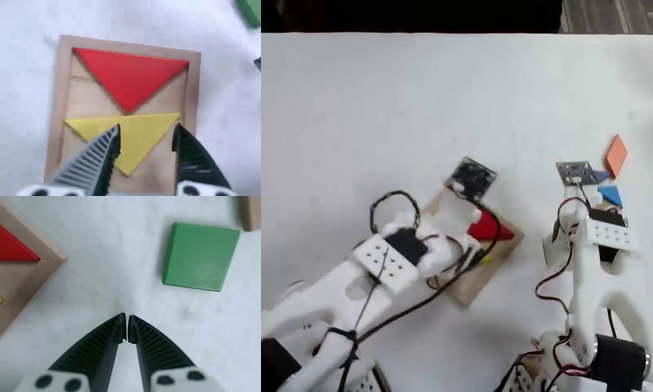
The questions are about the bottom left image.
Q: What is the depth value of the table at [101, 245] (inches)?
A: 4.3 in
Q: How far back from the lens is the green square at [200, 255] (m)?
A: 0.101 m
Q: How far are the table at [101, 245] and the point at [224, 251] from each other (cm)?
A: 6.9 cm
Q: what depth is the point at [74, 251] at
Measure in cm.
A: 11.1 cm
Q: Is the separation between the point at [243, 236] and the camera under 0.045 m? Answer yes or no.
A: no
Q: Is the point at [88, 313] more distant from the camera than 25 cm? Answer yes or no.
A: no
